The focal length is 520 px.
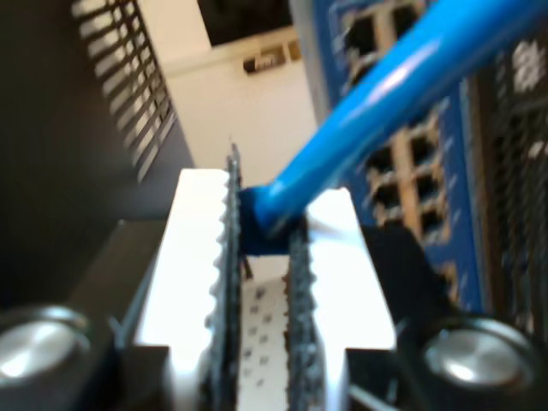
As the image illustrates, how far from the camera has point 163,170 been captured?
488 millimetres

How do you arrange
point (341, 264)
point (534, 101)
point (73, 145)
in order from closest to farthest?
point (341, 264) < point (534, 101) < point (73, 145)

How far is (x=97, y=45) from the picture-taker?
402mm

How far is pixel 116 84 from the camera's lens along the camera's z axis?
423 millimetres

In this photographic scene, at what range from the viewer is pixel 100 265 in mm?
83

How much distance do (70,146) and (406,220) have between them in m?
0.228

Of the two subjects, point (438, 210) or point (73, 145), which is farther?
point (73, 145)

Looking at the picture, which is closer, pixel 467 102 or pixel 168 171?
pixel 467 102

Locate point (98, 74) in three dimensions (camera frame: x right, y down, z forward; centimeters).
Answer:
(-13.6, -9.6, 39.2)

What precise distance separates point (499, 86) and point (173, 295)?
0.460 ft

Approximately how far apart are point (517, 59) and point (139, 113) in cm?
35.2

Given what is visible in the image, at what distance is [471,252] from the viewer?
200 millimetres

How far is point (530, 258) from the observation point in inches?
7.82

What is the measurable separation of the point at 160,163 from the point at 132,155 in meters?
0.061

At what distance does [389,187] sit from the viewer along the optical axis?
19.2 centimetres

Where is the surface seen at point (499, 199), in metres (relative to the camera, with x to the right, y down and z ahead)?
(0.079, -0.002, 0.189)

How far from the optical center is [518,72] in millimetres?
170
